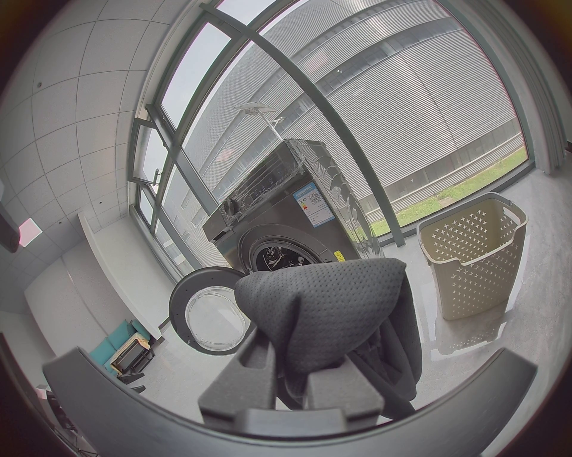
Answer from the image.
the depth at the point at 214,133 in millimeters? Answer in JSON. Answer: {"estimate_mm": 1311}
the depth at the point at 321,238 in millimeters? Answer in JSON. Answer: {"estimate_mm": 433}
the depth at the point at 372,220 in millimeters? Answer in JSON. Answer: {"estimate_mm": 1054}
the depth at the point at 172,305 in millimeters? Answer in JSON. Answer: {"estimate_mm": 538}
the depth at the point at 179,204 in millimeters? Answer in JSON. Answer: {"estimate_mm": 2127}
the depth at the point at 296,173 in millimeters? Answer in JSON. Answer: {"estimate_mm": 363}
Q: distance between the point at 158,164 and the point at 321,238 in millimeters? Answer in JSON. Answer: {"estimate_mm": 2663}
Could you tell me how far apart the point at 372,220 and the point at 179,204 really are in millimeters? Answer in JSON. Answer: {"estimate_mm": 2572}
